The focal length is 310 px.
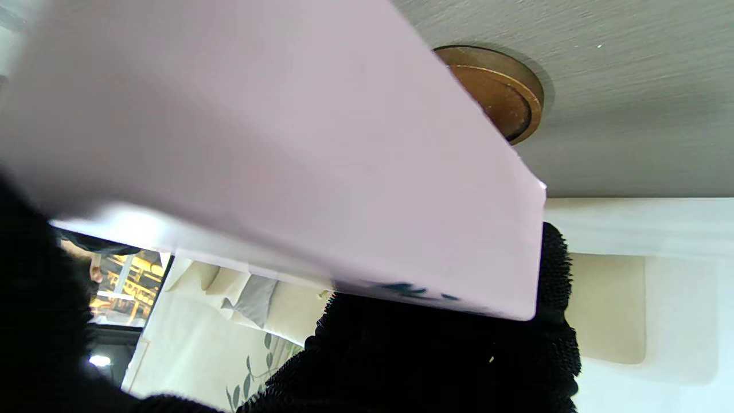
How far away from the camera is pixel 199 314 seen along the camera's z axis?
735 mm

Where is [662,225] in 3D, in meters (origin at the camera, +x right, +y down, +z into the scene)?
(0.321, 0.006, 0.327)

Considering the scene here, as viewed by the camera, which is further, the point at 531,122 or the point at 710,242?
the point at 710,242

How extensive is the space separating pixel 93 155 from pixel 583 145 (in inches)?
13.45

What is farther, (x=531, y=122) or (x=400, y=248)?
(x=531, y=122)

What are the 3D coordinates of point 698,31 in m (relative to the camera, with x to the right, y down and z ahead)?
(0.169, -0.093, 0.152)

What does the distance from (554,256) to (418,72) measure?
3.14 inches

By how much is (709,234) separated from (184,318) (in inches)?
35.70

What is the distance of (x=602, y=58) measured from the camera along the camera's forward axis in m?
0.184

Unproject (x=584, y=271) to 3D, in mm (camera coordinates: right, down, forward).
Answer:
(253, 59, 351)

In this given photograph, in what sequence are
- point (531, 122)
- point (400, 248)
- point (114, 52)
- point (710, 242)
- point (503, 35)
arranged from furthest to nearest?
point (710, 242)
point (531, 122)
point (503, 35)
point (400, 248)
point (114, 52)

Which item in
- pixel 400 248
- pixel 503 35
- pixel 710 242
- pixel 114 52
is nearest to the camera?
pixel 114 52

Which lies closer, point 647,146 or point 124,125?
point 124,125

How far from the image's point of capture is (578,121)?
249 millimetres

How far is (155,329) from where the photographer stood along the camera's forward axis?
757 millimetres

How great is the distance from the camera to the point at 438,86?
68 mm

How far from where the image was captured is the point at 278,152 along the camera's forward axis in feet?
0.159

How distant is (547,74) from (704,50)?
0.074 meters

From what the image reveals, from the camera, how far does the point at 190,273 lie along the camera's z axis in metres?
0.768

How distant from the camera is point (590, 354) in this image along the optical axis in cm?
32.3

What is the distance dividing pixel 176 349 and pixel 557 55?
2.850 ft

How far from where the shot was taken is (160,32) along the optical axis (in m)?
0.040

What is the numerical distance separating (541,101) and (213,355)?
0.769m
